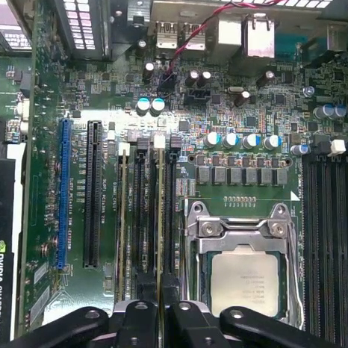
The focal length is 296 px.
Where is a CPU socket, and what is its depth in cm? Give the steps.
Location: (243, 270)
Edge pixels: (183, 262), (298, 265)
Size in pixels = √((298 − 183)² + (265 − 262)²) = 115 px
Actual size ≈ 7.5 cm
Distance from the camera = focal length × actual size / size in pixels = 296 × 7.5 / 115 = 19.3 cm
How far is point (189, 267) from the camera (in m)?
0.186
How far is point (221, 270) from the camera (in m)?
0.183
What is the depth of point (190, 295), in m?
0.184
